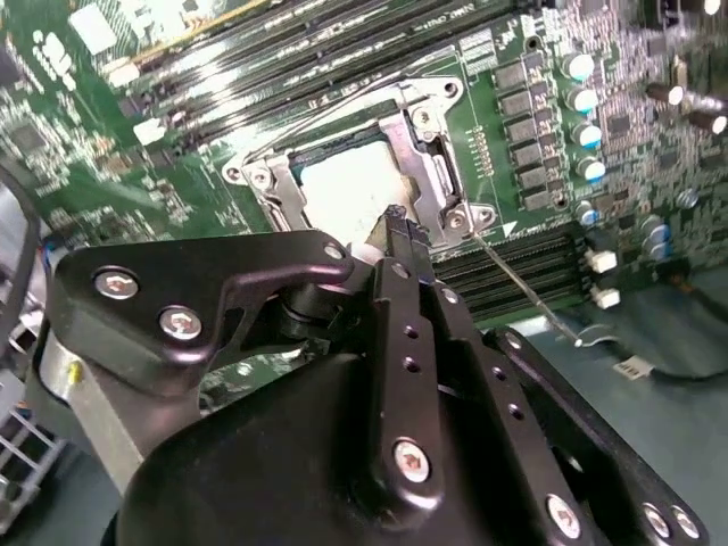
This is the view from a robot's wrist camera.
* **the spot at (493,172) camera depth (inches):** 7.3
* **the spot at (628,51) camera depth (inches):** 6.3
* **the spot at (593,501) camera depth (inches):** 3.4
